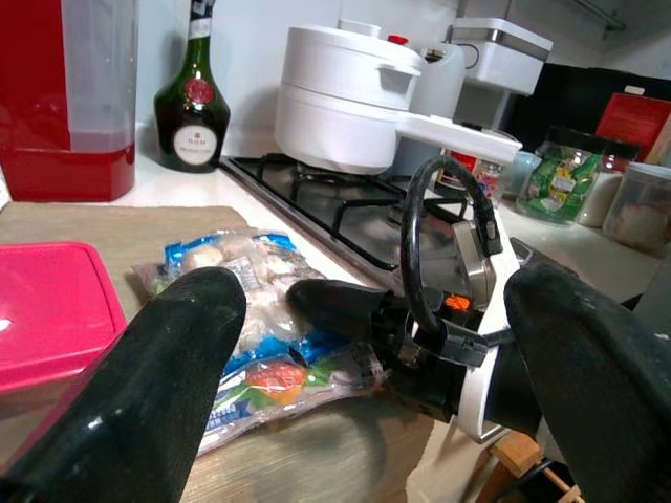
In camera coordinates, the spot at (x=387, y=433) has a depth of 24 centimeters.
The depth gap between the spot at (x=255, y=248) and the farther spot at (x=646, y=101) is 56 centimeters.
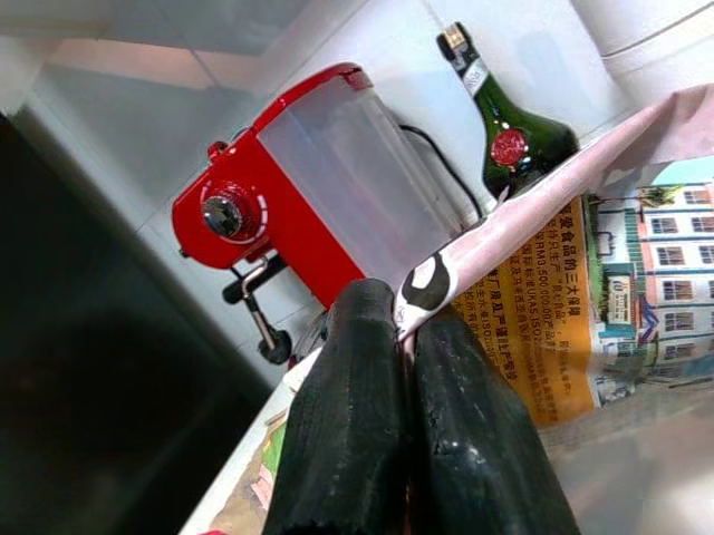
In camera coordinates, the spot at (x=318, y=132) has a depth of 41 centimeters.
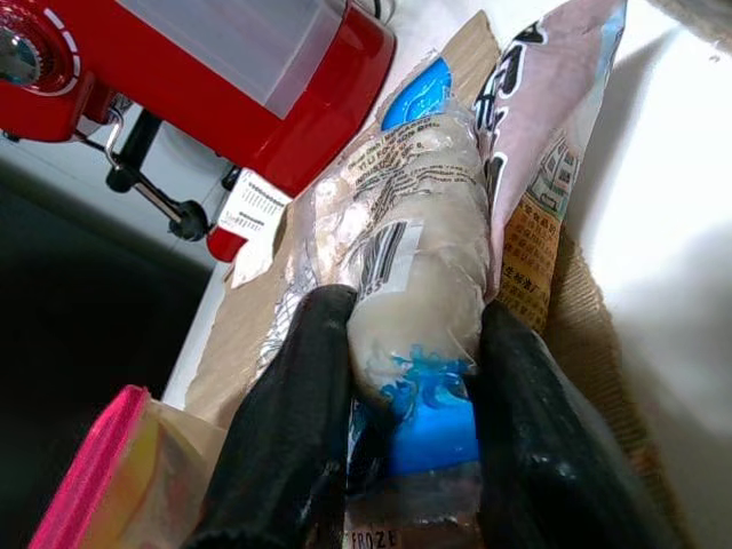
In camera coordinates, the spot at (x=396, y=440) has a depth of 7 centimeters.
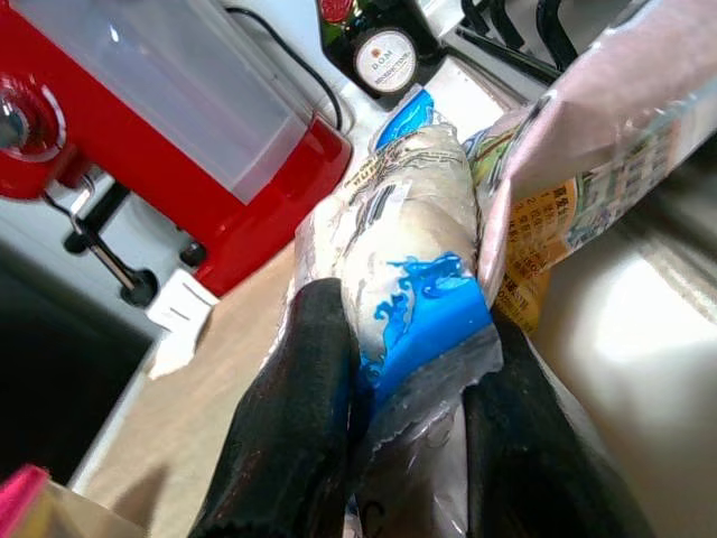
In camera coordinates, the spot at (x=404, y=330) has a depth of 6 centimeters.
